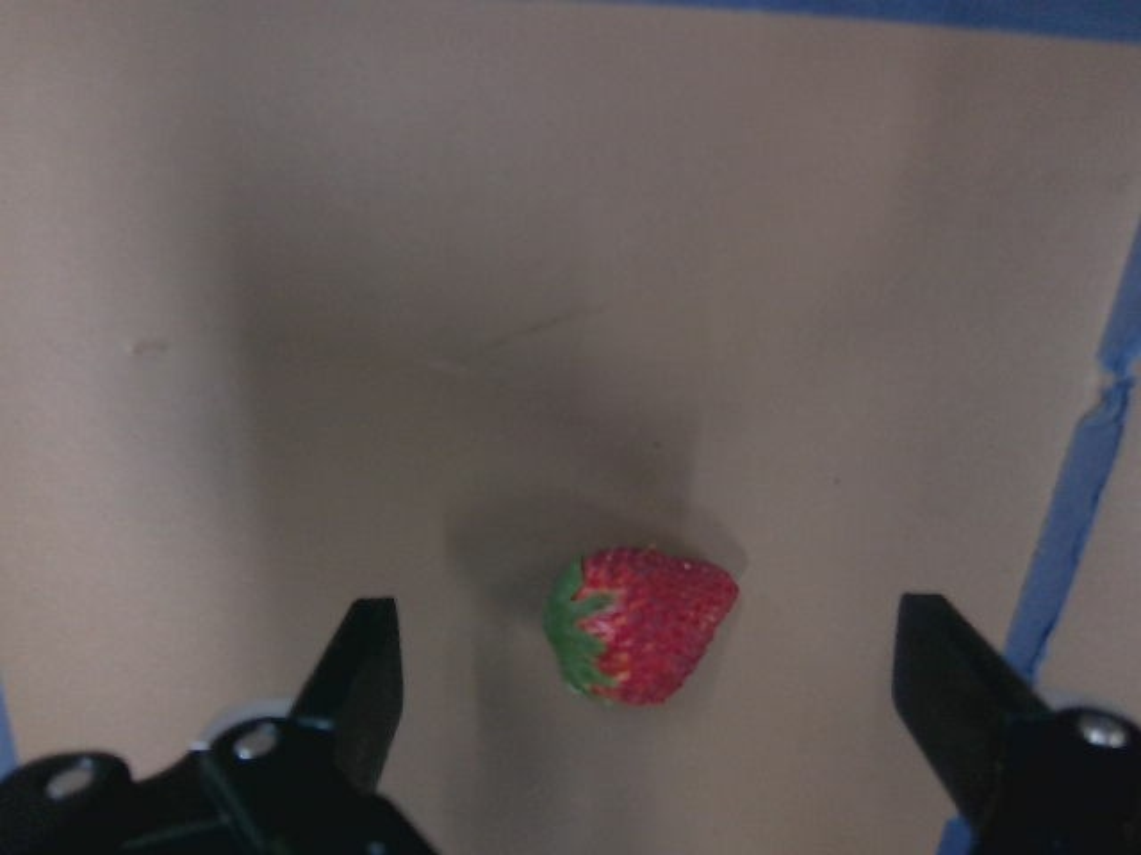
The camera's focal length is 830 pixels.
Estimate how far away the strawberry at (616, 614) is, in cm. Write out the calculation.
Real size ≈ 3.1 cm
Endpoints: (556, 584), (701, 656)
Size in pixels = √((701 - 556)² + (656 - 584)²) = 162 px
Depth = focal length × real size / size in pixels = 830 × 3.1 / 162 = 15.9 cm
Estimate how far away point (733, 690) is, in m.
0.189
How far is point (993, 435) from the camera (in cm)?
16.4
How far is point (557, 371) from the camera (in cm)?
16.2
